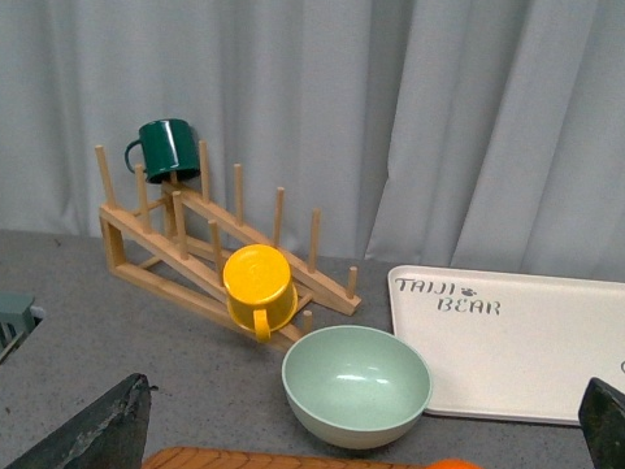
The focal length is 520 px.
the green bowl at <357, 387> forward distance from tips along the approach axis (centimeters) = 32.5
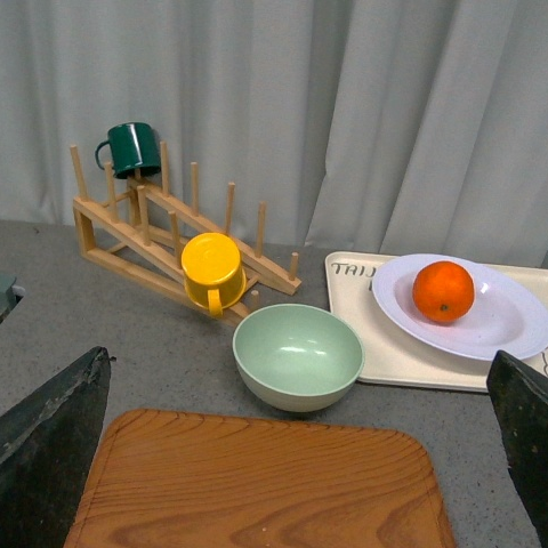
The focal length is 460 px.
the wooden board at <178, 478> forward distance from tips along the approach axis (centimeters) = 17.1
